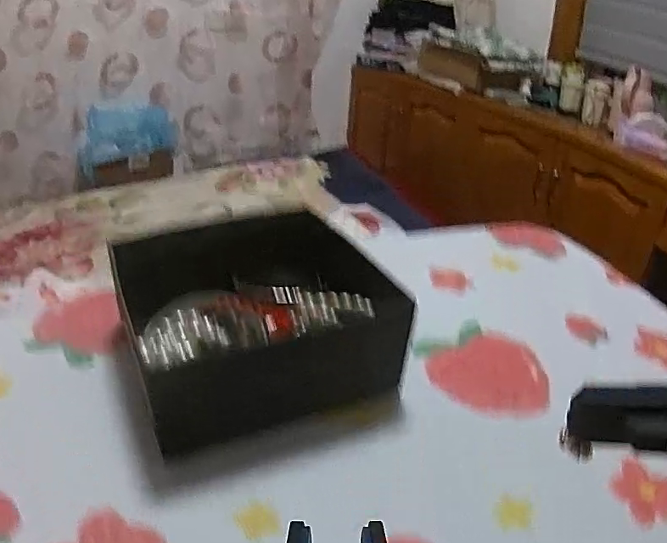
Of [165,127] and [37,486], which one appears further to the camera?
[165,127]

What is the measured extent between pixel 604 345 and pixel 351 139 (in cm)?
219.8

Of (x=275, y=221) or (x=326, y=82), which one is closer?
(x=275, y=221)

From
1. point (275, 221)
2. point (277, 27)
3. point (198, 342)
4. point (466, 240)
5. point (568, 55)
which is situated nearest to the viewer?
point (198, 342)

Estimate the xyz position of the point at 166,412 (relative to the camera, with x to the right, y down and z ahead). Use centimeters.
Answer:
(-7.0, 5.6, 20.4)

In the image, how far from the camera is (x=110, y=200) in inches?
49.05

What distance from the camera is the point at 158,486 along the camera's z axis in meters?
0.206

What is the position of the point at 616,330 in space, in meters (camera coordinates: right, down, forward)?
(0.214, 0.034, 0.354)

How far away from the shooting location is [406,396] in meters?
0.270

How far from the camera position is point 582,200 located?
4.514 ft

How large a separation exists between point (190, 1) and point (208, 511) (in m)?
2.088

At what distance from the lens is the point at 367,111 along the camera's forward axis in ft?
7.437

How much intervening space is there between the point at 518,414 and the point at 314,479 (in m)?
0.121

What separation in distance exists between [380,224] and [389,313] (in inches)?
34.30

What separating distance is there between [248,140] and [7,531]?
2.123m

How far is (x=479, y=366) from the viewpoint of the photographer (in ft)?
0.979

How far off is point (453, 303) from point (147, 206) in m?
1.038

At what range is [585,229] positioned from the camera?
1.382 metres

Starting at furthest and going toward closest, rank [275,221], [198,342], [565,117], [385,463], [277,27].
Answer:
1. [277,27]
2. [565,117]
3. [275,221]
4. [198,342]
5. [385,463]

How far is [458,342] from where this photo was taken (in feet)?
1.042

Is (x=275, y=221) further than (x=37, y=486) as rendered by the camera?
Yes

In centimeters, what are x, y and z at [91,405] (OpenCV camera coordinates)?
(-12.8, 6.4, 24.7)

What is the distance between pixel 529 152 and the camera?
1530mm
